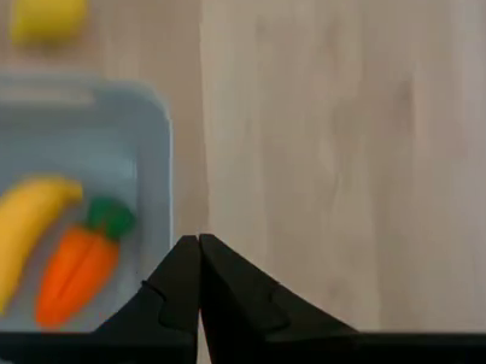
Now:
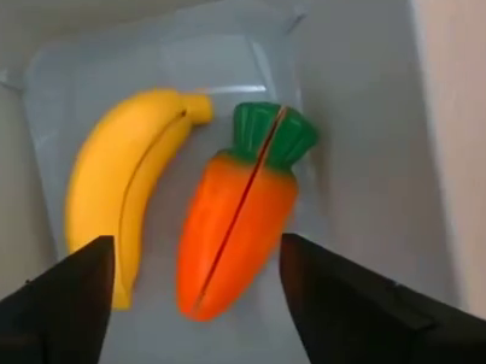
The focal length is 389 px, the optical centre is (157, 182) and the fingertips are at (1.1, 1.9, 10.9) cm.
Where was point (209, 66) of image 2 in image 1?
[86, 162]
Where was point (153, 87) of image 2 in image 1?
[46, 173]
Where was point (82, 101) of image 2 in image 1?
out of view
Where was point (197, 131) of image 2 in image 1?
[70, 203]
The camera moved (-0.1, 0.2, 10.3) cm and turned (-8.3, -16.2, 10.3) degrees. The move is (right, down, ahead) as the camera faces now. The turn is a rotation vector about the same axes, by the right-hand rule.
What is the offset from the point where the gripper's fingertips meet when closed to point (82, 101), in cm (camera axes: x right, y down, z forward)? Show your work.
In image 1: out of view, so can't triangulate
Estimated depth ≈ 18.4 cm
Right of the camera = (x - centre x) × depth / focal length = (82 - 157) × 18.4 / 389 = -3.5 cm
Down from the camera = (y - centre y) × depth / focal length = (101 - 182) × 18.4 / 389 = -3.8 cm
Offset = (right, down, depth) - fingertips = (-3.5, -3.8, 18.4) - (1.1, 1.9, 10.9) = (-4.6, -5.7, 7.5) cm
Would the fingertips close on that exact spot? no
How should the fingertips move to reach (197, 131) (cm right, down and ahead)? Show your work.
In image 1: (70, 203)
Lens distortion: small
With the camera's turn undone = (70, 203) rotated by (8.3, 16.2, -10.3) degrees = (181, 152)
Parallax in y = 152 - 131 = 21 px
Pixels from centre = 152 - 182 = -30 px
Depth = (focal length × move down - pixels from centre × move ahead) / parallax = (389 × 0.2 - (-30) × 10.3) / 21 = (77.8 - (-309)) / 21 = 386.8 / 21 = 18.4 cm
Right of the camera = (x - centre x) × depth / focal length = (197 - 157) × 18.4 / 389 = 1.9 cm
Down from the camera = (y - centre y) × depth / focal length = (131 - 182) × 18.4 / 389 = -2.4 cm
Offset = (right, down, depth) - fingertips = (1.9, -2.4, 18.4) - (1.1, 1.9, 10.9) = (0.8, -4.3, 7.5) cm
Would the fingertips close on that exact spot? no
